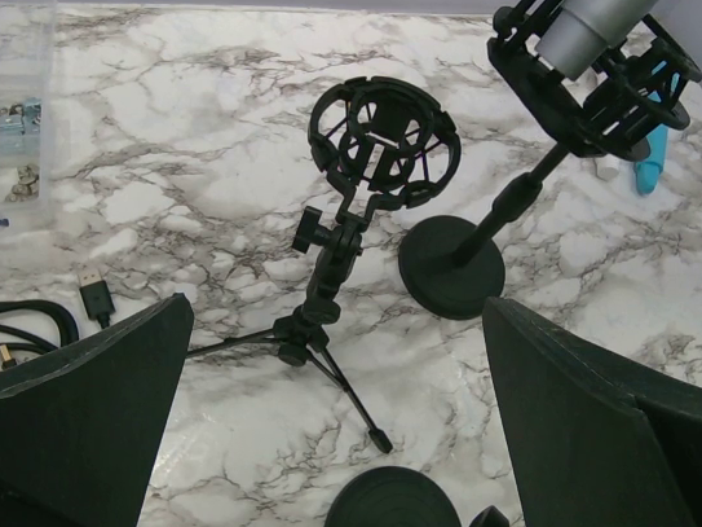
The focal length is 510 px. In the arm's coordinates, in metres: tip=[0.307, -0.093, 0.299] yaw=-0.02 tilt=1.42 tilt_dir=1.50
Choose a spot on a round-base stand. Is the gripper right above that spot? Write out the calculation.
Round-base stand: pixel (451, 271)
Going straight down, the gripper lands at: (253, 455)
Error right in the picture ~ 0.170 m
Error up in the picture ~ 0.168 m
Picture right, in the arm's axes = (cos(yaw), sin(yaw)) = (cos(-0.02), sin(-0.02)) = (1.000, -0.020)
Picture up, in the arm's axes = (-sin(yaw), cos(yaw)) = (0.020, 1.000)
Move = error right * picture right + error up * picture up = 0.170 * (1.000, -0.020) + 0.168 * (0.020, 1.000) = (0.173, 0.165) m
New position = tip + move = (0.307, -0.093) + (0.173, 0.165) = (0.480, 0.072) m
Length of the move = sqrt(0.173**2 + 0.165**2) = 0.239 m
Lined up (within 0.02 m)? 0.239 >= 0.02, so no
